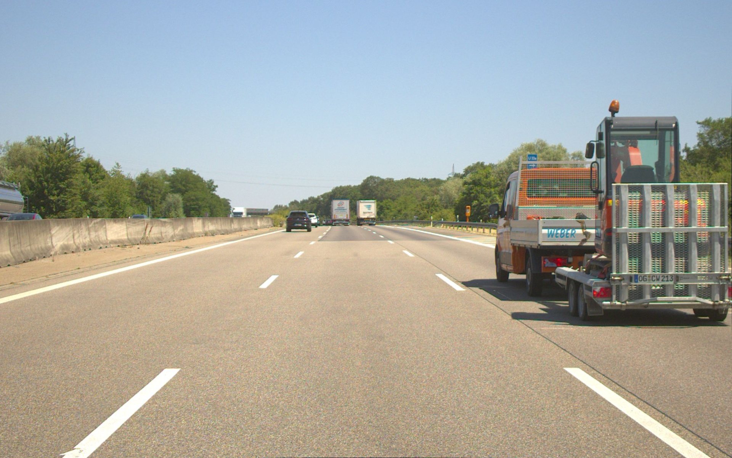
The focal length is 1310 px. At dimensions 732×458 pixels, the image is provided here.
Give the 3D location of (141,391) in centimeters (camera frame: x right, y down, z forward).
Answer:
(-183, 137, 1075)

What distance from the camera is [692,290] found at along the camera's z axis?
1561 centimetres

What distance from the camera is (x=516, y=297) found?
2247 centimetres

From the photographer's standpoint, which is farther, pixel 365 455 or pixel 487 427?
pixel 487 427

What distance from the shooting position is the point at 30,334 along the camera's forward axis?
50.7 ft

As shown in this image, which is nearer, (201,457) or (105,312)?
(201,457)

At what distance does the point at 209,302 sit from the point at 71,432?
39.4 ft

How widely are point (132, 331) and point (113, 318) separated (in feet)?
6.45

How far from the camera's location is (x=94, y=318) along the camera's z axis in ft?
58.1

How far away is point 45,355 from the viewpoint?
43.8ft

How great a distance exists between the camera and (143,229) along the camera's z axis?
5648 centimetres

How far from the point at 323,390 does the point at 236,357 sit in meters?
2.48

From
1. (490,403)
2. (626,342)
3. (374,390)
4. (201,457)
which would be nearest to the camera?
(201,457)

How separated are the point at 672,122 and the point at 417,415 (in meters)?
7.72

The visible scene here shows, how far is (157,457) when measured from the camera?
796 centimetres

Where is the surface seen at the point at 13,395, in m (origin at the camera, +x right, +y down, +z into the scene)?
(-2.84, 1.38, 10.58)

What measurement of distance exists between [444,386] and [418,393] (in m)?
0.68

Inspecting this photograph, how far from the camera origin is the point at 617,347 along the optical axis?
568 inches

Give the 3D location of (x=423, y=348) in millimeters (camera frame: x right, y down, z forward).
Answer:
(654, 1339, 14172)

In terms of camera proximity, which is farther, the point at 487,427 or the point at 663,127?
the point at 663,127

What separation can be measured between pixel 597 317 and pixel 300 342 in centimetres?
475

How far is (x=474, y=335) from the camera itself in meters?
15.7

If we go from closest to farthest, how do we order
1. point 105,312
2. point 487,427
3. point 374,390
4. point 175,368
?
point 487,427
point 374,390
point 175,368
point 105,312
